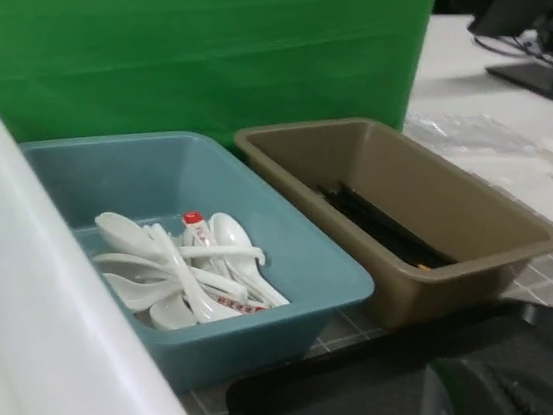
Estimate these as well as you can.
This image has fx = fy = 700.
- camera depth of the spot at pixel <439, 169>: 33 in
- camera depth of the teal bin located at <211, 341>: 19 in
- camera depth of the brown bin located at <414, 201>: 34 in
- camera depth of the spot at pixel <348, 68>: 33 in
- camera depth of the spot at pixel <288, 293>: 26 in
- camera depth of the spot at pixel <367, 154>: 36 in
